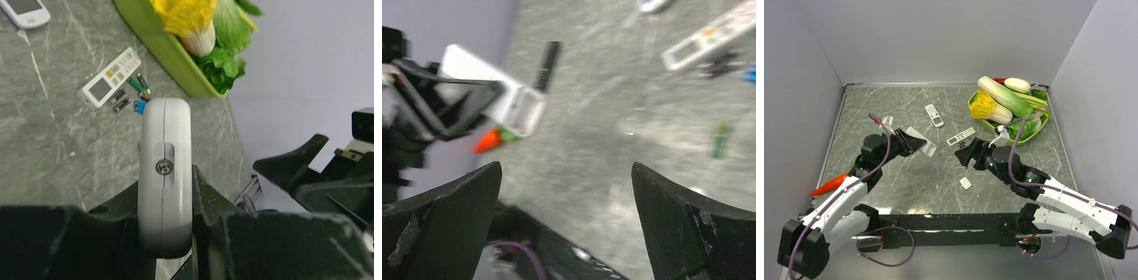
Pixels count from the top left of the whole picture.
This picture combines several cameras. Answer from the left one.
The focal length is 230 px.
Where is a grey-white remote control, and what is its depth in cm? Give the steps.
Pixel: (110, 77)
Edge pixels: (102, 70), (118, 87)
Size in pixels = √((118 − 102)² + (87 − 70)²) = 23 px
Actual size ≈ 3.5 cm
Distance from the camera = focal length × actual size / size in pixels = 230 × 3.5 / 23 = 35.0 cm
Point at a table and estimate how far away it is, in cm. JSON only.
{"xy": [46, 151], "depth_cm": 27.7}
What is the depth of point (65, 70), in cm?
32.0
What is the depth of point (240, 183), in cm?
72.0
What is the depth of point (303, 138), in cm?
72.7
